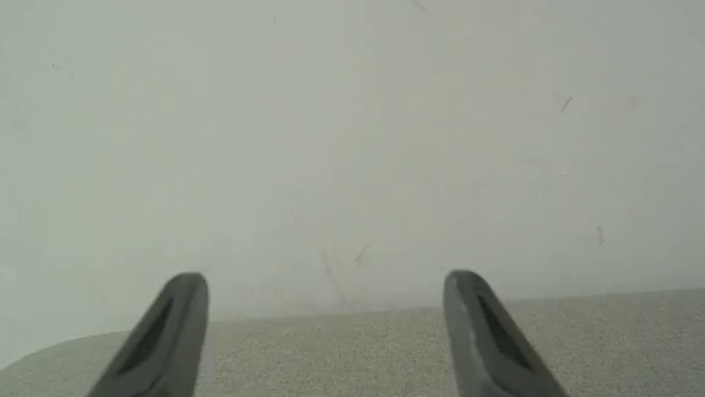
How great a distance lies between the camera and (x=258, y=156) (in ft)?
1.867

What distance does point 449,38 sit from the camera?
0.501 meters

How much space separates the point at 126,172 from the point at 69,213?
3.45 inches

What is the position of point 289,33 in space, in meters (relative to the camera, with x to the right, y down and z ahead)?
(-0.054, -0.141, 0.515)

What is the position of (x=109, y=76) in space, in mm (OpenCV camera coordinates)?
(-224, -112, 551)

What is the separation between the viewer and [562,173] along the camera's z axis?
54.4 centimetres

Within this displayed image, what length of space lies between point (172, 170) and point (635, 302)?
0.421 m

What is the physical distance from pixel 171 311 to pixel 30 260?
0.650m

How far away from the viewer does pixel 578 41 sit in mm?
491

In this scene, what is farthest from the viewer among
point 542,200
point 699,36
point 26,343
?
point 26,343

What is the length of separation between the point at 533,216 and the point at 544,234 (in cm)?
2.3

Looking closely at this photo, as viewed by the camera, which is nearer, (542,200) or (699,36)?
(699,36)

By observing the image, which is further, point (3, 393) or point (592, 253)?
point (592, 253)

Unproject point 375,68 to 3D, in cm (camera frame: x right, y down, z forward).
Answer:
(1.9, -11.2, 51.9)

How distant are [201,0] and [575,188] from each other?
37.0 cm

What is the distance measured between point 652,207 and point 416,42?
0.266 meters

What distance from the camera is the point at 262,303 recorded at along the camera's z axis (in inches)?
25.64

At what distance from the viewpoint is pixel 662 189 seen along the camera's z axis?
0.541 meters

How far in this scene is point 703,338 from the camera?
0.360 metres

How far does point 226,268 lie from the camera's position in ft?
2.080

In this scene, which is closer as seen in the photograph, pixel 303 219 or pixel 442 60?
pixel 442 60

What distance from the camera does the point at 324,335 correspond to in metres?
0.461

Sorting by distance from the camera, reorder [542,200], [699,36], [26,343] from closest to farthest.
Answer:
[699,36] < [542,200] < [26,343]
